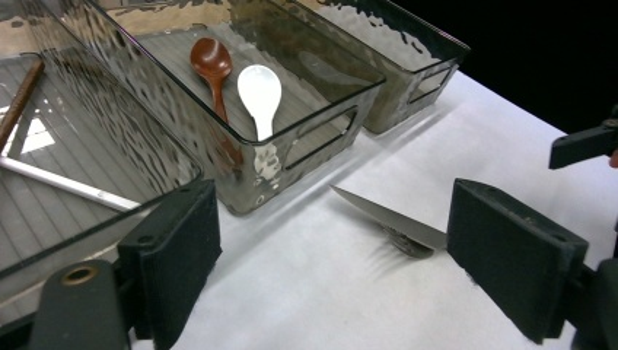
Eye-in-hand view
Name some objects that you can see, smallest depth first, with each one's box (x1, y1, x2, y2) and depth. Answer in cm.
- white stick: [0, 156, 140, 211], 20.3 cm
- transparent gray plastic bin: [0, 4, 203, 327], 22.5 cm
- silver knife: [331, 185, 447, 258], 24.4 cm
- brown wooden stick: [0, 58, 44, 153], 24.4 cm
- white spoon: [238, 64, 281, 141], 30.6 cm
- brown wooden spoon: [191, 38, 232, 122], 31.5 cm
- transparent gray plastic bin: [26, 0, 385, 214], 32.0 cm
- transparent gray plastic bin: [277, 0, 469, 134], 41.3 cm

